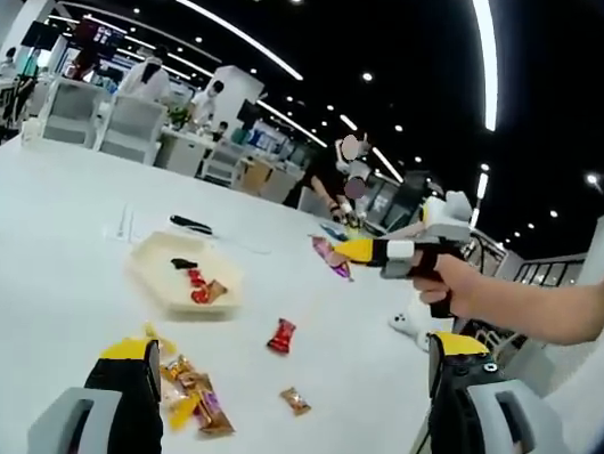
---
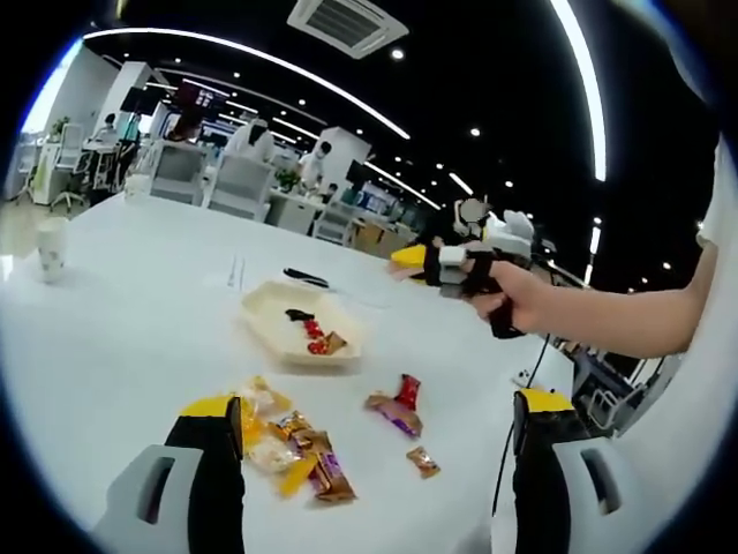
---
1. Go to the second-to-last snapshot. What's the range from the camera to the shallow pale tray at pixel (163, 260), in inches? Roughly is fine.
15
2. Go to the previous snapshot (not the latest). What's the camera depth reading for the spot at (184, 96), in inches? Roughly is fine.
194
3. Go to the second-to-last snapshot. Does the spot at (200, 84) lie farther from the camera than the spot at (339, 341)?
yes
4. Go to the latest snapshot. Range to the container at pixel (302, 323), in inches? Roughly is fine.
16
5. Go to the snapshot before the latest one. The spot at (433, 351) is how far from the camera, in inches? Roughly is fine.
4
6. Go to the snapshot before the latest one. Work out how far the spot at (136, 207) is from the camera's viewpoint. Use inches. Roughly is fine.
20
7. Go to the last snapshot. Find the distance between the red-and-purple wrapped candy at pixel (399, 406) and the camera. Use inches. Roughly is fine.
12
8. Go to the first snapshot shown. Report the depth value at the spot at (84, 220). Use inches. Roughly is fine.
13
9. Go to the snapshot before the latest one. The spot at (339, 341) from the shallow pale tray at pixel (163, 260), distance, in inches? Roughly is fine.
15
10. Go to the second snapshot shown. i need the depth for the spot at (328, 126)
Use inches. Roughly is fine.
194
